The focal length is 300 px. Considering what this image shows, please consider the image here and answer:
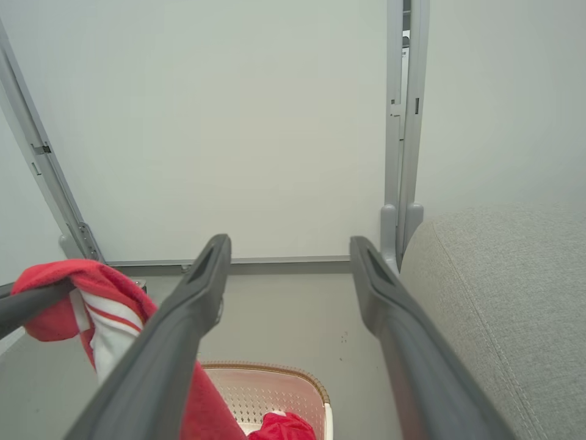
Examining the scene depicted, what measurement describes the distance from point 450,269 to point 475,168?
1.489 ft

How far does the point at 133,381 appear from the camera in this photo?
2.31 inches

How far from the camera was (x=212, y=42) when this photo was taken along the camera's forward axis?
68.3 cm

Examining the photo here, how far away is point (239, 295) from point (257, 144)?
45.1cm

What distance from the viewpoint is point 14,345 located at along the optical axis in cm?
70.3

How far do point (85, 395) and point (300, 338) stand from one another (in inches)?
20.11

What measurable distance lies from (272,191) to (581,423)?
715 mm

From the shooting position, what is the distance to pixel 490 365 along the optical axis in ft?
0.946

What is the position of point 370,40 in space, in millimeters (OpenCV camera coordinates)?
(169, -393, 657)

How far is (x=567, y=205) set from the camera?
453mm

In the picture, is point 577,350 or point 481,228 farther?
point 481,228

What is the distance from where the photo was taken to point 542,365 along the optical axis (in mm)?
259

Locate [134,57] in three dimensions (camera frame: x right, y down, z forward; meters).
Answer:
(-0.393, -0.403, 0.712)

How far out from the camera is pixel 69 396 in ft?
2.138

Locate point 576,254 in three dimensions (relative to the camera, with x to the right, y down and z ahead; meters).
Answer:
(0.329, 0.040, 0.352)

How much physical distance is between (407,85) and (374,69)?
84 millimetres

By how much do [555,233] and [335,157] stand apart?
1.578ft

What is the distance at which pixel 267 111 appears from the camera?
74.3cm

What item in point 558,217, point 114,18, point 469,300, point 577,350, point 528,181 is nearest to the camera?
point 577,350

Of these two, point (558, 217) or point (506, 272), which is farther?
point (558, 217)

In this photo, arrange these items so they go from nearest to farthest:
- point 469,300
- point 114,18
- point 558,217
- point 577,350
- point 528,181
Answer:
point 577,350, point 469,300, point 558,217, point 114,18, point 528,181

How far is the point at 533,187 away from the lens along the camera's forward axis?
29.68 inches

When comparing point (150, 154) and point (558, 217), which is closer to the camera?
point (558, 217)
